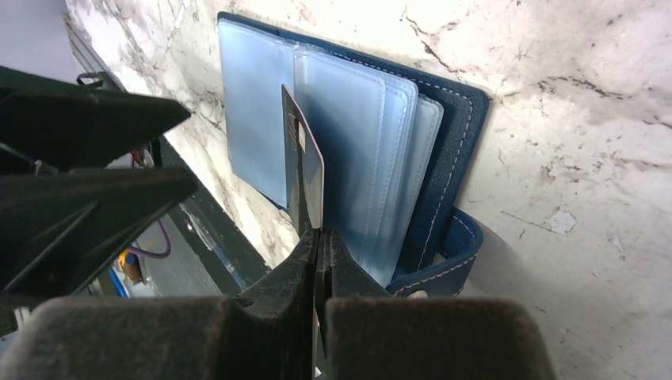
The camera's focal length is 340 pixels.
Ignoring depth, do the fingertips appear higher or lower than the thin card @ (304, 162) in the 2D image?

Lower

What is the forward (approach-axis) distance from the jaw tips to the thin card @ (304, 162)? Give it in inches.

Around 0.9 in

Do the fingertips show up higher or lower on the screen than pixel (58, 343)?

Higher

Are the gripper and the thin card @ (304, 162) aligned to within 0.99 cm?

No

